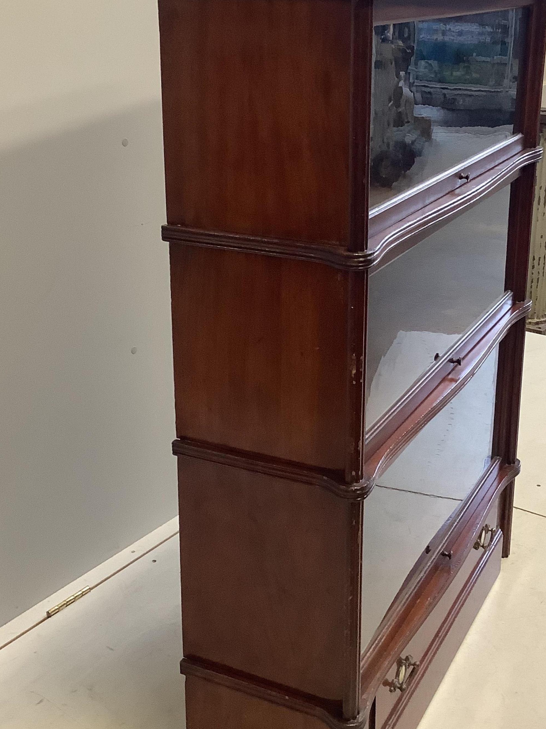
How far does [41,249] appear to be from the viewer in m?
1.66

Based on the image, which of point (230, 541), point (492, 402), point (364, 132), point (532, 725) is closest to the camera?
point (364, 132)

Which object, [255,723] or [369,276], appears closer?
[369,276]

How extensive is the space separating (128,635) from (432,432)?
2.32 feet

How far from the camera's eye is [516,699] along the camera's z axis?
1.61m

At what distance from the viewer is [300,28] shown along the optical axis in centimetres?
100

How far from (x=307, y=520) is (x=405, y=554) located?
0.33 m

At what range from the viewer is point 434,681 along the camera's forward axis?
1.61 metres

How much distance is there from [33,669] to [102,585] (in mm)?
254

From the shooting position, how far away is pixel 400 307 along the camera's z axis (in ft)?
4.26

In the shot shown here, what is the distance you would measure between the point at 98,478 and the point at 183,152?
951 millimetres

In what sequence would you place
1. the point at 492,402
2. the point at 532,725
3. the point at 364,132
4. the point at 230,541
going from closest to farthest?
the point at 364,132, the point at 230,541, the point at 532,725, the point at 492,402

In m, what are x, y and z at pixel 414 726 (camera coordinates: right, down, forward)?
(0.23, 0.60, 1.54)

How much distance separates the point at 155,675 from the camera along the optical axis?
5.47 feet

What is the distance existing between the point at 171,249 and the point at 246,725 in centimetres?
71

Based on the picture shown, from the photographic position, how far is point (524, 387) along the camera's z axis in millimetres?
2772

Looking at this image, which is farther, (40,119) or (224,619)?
(40,119)

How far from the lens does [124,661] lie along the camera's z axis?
170 centimetres

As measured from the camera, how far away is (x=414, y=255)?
4.38ft

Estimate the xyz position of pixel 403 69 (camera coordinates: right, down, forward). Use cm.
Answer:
(17, -38, 115)

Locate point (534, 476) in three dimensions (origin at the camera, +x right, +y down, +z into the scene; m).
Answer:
(0.67, 0.29, 2.33)

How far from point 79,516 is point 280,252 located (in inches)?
38.6

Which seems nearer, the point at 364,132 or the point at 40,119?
the point at 364,132
